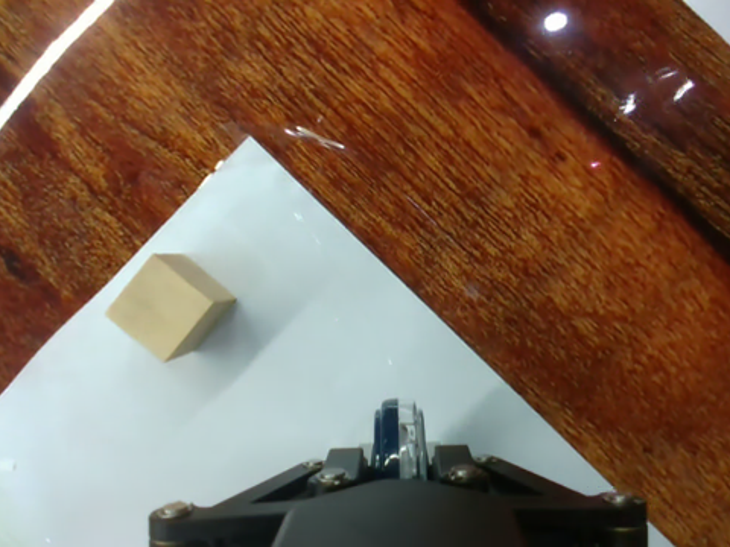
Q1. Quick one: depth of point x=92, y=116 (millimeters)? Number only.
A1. 299

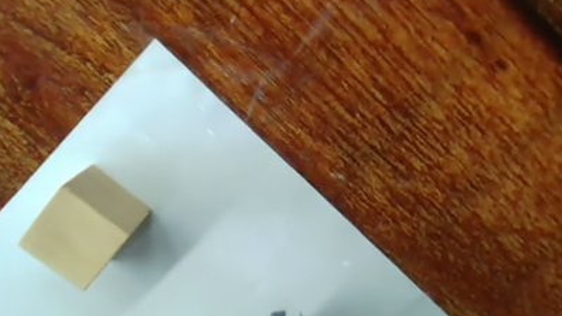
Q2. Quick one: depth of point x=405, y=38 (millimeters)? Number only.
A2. 239

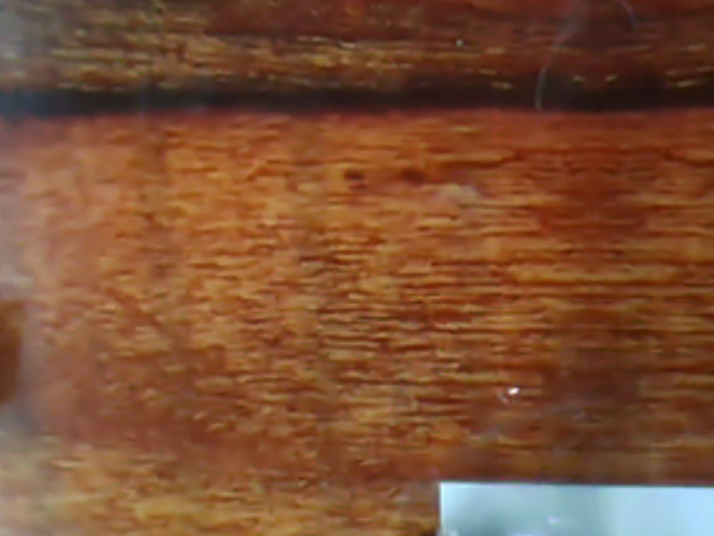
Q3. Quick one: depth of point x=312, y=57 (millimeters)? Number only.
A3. 282

